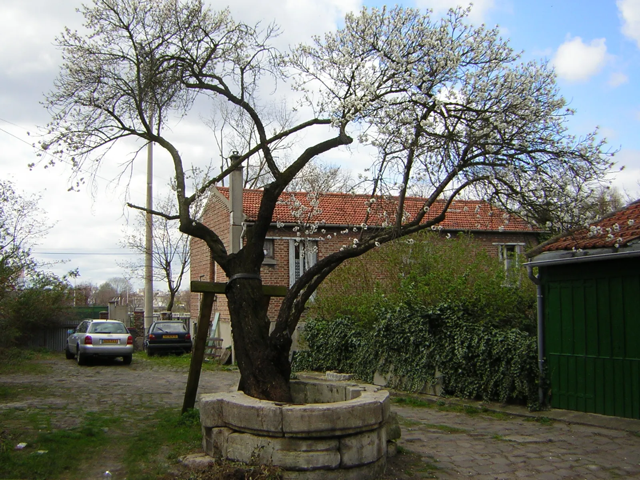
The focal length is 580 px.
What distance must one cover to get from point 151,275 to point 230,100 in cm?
1587

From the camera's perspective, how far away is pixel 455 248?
47.0 feet

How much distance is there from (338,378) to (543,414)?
3524 mm

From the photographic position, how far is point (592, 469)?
6789 millimetres

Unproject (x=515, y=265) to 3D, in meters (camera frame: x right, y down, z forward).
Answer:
(4.71, 0.62, 13.96)

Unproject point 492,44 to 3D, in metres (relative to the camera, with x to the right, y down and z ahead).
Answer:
(2.41, -2.73, 8.11)

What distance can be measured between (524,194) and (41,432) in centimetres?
724

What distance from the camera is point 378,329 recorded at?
43.1ft

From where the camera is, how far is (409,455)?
7.25 m

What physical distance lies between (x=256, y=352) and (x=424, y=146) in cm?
344

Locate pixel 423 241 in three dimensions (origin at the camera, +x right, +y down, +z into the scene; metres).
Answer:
(2.67, 0.03, 14.99)

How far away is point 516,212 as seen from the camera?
25.0 feet

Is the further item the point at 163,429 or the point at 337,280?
the point at 337,280

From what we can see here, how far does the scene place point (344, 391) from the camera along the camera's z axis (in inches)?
299

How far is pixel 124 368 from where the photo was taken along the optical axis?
1845 cm

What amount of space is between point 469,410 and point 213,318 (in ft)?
44.8

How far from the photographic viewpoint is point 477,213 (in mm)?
9234

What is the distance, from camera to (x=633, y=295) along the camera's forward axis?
29.5 feet

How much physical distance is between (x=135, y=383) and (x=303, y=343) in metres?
4.57

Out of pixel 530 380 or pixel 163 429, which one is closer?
pixel 163 429

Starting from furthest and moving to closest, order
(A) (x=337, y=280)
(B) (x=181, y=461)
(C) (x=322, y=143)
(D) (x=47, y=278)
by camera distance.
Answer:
(D) (x=47, y=278)
(A) (x=337, y=280)
(C) (x=322, y=143)
(B) (x=181, y=461)

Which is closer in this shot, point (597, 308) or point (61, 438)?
point (61, 438)

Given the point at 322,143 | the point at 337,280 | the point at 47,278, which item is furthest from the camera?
the point at 47,278
